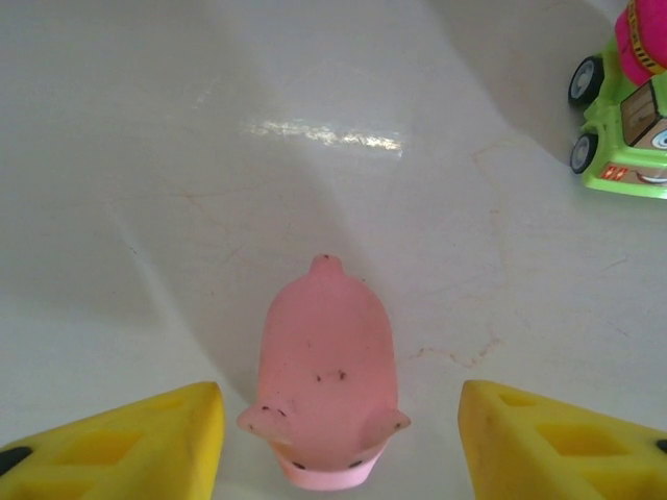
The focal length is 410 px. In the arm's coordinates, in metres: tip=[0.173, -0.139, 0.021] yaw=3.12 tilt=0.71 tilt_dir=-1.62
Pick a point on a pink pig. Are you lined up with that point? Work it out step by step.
Pink pig: pixel (327, 416)
Spot straight below the gripper: (340, 401)
Offset right in the picture ≈ -0.003 m
Offset up in the picture ≈ -0.001 m
Picture right, in the arm's axes = (cos(yaw), sin(yaw)) = (cos(3.12), sin(3.12)) = (-1.000, 0.022)
Picture up, in the arm's axes = (-sin(yaw), cos(yaw)) = (-0.022, -1.000)
Move = offset right × picture right + offset up × picture up = -0.003 × (-1.000, 0.022) + (-0.001) × (-0.022, -1.000) = (0.003, 0.001) m
Target = tip + move = (0.173, -0.139) + (0.003, 0.001) = (0.176, -0.138) m
Distance to move = √(0.003² + 0.001²) = 0.003 m
Lined up (within 0.02 m)? 0.003 < 0.02, so yes
